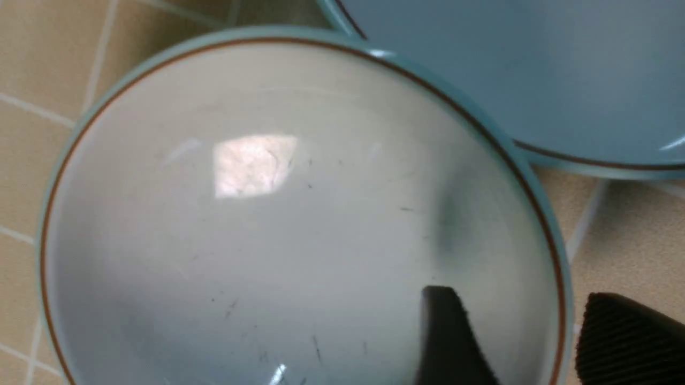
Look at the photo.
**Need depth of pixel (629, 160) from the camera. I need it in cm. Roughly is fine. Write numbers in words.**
eleven centimetres

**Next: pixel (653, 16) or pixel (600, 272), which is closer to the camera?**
pixel (653, 16)

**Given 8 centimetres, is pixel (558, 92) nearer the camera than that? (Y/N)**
N

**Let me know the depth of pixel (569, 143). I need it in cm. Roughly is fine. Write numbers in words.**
eleven centimetres

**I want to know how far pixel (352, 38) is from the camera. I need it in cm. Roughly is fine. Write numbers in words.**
eleven centimetres

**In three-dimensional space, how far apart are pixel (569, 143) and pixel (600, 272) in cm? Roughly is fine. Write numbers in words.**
four centimetres

